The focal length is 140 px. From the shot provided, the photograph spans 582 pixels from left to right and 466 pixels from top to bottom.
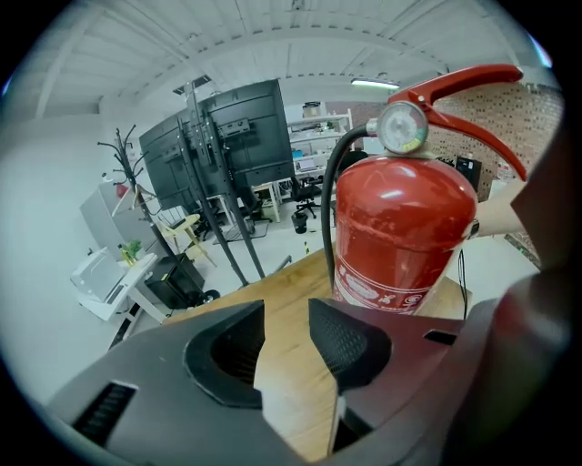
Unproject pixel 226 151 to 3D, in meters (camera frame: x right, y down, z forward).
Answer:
(-0.401, -0.514, 0.805)

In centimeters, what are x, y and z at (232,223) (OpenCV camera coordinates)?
(-103.2, -9.6, 248.8)

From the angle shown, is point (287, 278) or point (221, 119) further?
point (221, 119)

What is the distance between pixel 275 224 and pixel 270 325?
86.36 inches

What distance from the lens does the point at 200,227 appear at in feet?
9.14

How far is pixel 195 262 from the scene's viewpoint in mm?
1935

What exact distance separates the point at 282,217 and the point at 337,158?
2562 mm

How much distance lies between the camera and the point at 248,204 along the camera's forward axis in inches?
83.88

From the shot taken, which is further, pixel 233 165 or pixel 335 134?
pixel 335 134

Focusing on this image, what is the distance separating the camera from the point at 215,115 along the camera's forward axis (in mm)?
692

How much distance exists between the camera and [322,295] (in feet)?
1.35

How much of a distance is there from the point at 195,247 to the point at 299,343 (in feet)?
6.78

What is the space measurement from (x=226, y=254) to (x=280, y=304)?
0.81 metres

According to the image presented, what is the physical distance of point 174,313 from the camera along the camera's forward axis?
114.4 cm

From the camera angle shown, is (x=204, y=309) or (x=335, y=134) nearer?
(x=204, y=309)

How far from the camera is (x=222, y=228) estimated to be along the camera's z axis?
273.5cm

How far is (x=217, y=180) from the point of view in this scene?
34.12 inches
